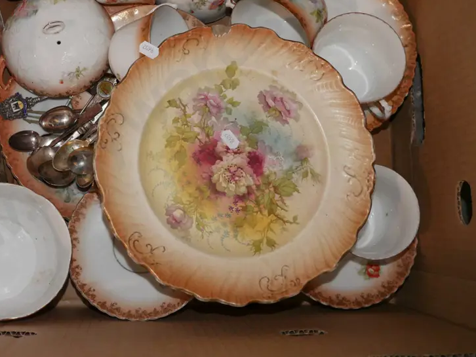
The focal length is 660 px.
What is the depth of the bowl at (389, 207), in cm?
62.3
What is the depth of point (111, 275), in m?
0.621
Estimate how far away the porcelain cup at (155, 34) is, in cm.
65.9
